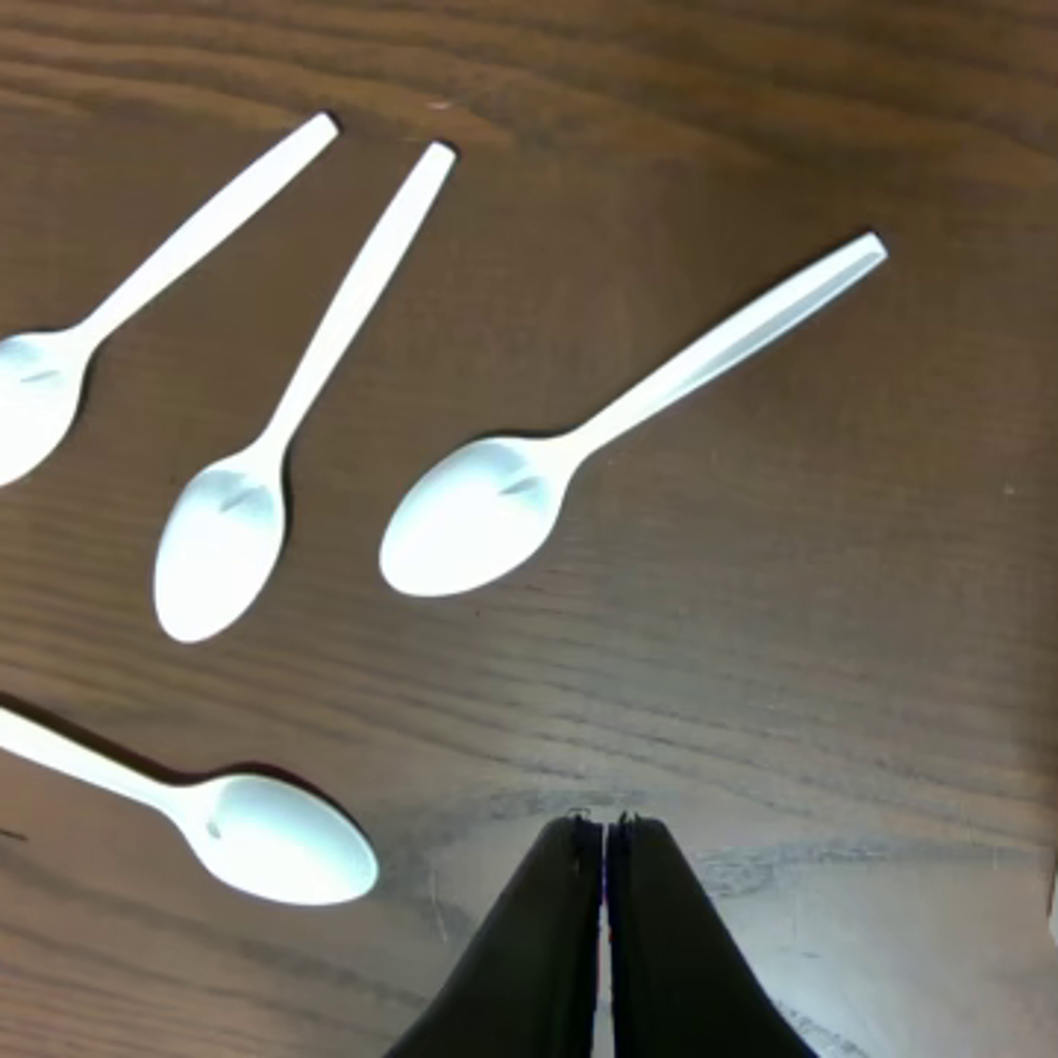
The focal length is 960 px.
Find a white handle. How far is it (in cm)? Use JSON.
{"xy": [295, 151], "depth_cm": 28.1}
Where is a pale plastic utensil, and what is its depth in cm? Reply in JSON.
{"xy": [221, 542], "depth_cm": 28.9}
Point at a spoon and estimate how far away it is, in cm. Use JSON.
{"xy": [19, 392], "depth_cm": 29.6}
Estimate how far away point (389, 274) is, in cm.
28.0
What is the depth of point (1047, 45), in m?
0.253
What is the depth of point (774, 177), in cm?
26.4
